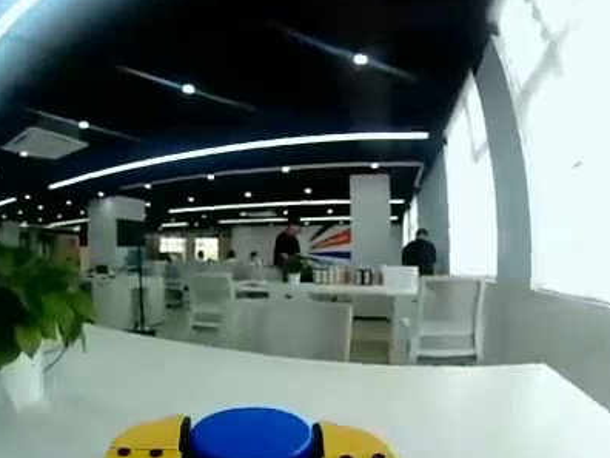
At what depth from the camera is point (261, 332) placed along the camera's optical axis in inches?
40.32

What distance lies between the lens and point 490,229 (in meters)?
2.387

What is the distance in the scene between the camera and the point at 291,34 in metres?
2.371

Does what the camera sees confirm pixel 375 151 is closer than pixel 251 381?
No

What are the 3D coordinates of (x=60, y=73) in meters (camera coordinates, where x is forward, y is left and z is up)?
(2.139, 2.148, 1.546)

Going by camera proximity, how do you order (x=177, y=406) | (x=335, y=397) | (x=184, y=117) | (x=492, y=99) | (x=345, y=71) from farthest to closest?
(x=184, y=117) > (x=345, y=71) > (x=492, y=99) > (x=335, y=397) > (x=177, y=406)

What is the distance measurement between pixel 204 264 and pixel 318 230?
6.120 feet

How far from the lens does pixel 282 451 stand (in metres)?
0.076

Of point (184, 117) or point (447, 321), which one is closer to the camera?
point (447, 321)

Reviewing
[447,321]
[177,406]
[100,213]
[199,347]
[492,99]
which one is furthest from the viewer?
[100,213]

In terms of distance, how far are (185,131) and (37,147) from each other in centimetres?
196.0

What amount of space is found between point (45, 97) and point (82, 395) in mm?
3327

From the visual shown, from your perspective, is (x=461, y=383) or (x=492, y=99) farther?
(x=492, y=99)

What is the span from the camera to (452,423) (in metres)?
0.480

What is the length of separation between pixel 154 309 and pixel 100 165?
84.86 inches

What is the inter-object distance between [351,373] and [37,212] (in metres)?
5.440

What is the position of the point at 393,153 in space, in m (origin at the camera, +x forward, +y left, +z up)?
(4.738, -1.356, 1.146)

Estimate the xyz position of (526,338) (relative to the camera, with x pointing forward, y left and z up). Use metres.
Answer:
(1.497, -1.313, -0.571)

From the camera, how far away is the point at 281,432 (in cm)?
8.5

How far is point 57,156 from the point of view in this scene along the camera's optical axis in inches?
129.50

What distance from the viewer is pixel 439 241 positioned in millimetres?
4214

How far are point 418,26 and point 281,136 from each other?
2100 millimetres

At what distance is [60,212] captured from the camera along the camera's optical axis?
4204 millimetres
